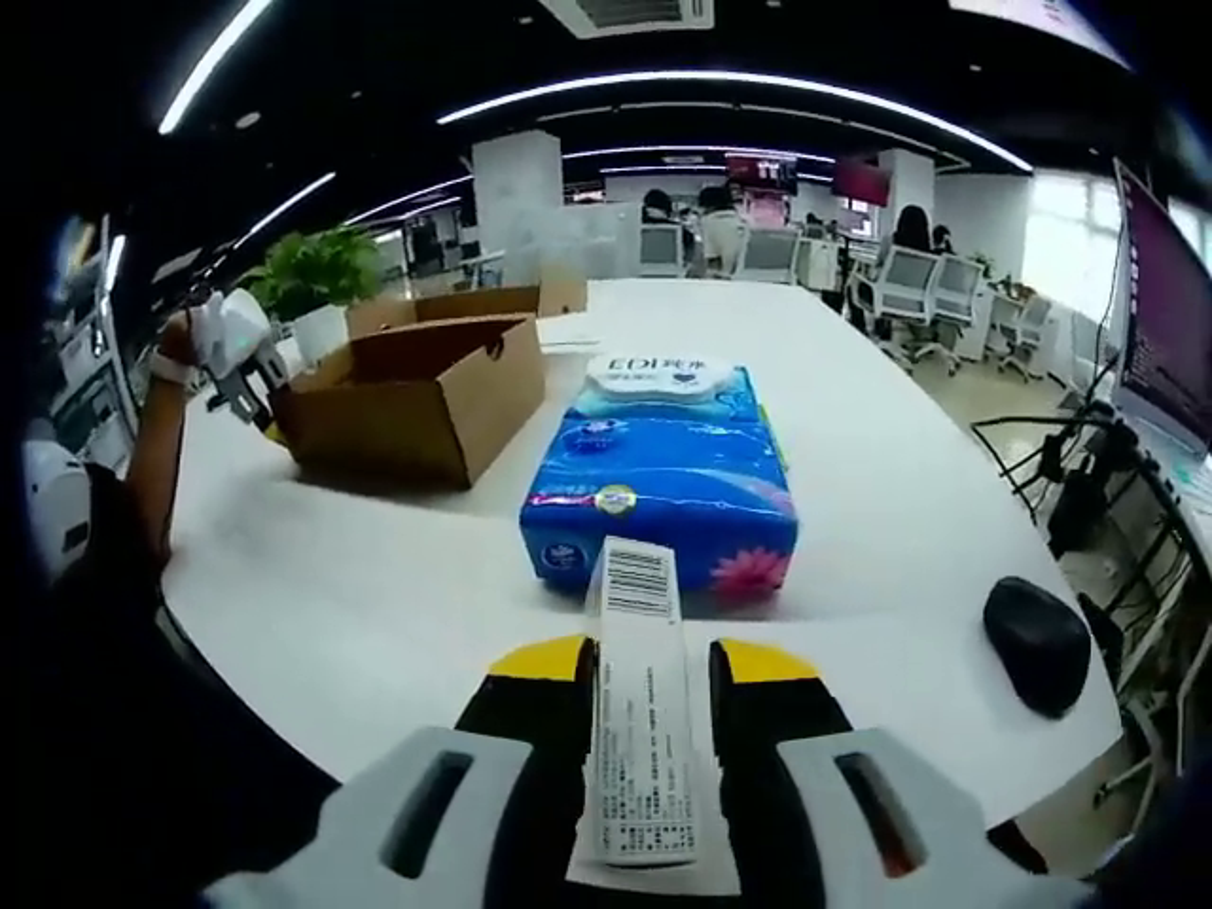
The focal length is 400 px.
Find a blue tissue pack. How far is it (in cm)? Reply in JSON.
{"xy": [665, 474], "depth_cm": 19.8}
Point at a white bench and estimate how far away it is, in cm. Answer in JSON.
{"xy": [381, 586], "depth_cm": 21.2}
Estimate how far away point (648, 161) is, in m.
4.547
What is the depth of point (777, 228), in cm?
215.3
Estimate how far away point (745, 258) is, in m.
2.228
